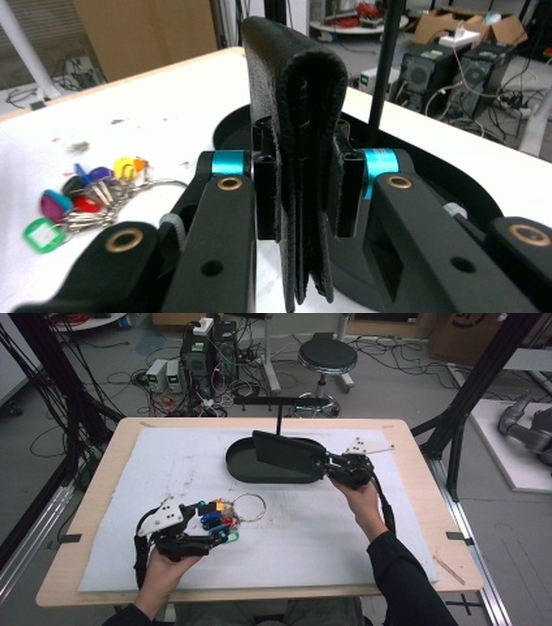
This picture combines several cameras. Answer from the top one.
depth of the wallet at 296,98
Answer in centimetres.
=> 7.8
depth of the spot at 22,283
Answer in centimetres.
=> 21.9
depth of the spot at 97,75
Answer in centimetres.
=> 179.6
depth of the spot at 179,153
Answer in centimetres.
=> 34.3
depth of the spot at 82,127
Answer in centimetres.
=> 40.4
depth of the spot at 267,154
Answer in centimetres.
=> 8.5
